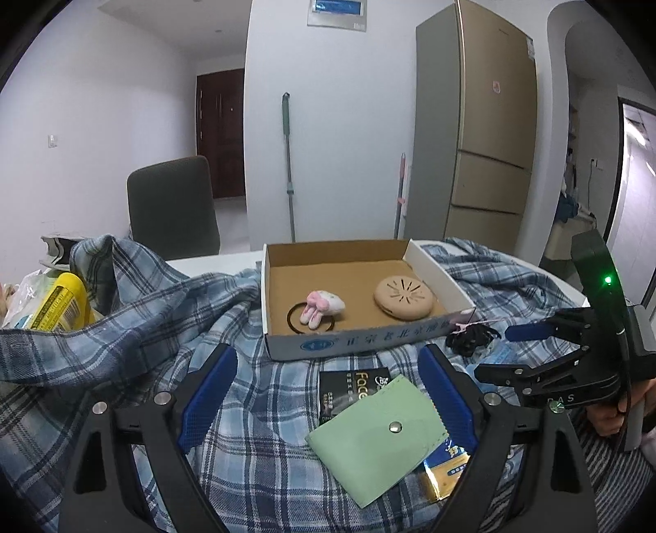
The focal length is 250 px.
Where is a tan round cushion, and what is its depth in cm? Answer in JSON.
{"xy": [402, 297], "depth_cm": 31.7}
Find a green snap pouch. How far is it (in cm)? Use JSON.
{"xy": [376, 441], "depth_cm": 15.0}
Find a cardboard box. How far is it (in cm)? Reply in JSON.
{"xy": [349, 269], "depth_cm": 39.2}
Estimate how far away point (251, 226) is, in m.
1.411
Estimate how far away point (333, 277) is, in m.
0.373
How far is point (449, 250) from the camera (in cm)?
51.1
